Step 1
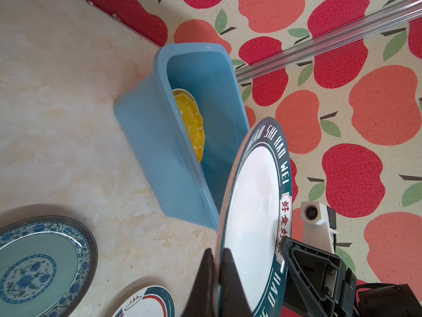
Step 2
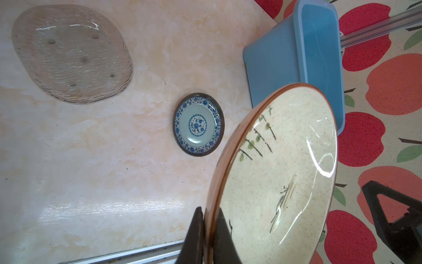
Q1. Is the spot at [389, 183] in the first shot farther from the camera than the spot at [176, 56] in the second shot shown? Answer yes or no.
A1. Yes.

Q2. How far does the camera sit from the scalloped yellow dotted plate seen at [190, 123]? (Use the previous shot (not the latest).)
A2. Approximately 463 millimeters.

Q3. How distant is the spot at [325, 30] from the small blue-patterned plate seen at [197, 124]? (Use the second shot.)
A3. Approximately 459 millimeters.

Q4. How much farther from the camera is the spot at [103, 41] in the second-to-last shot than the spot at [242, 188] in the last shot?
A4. 230 millimeters.

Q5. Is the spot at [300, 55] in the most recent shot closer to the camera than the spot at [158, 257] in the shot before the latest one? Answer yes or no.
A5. Yes.

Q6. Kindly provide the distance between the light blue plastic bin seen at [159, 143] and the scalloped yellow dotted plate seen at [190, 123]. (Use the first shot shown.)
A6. Approximately 164 millimeters.

